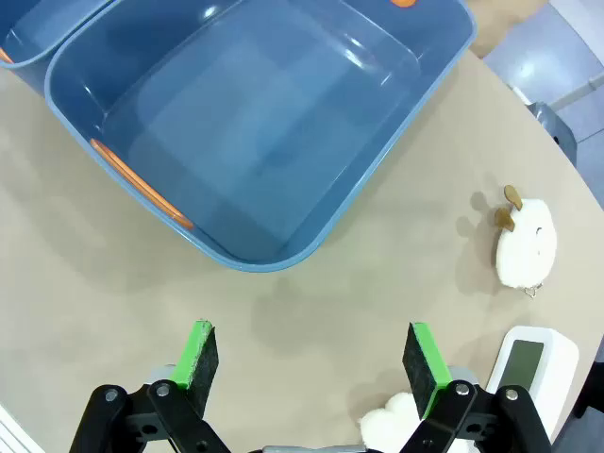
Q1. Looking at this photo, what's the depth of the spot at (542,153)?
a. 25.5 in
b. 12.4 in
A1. b

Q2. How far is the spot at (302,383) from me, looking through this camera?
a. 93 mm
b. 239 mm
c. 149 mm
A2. b

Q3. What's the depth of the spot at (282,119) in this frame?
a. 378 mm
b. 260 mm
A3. b

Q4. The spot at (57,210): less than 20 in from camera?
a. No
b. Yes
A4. b

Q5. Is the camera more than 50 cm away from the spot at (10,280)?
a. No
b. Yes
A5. a

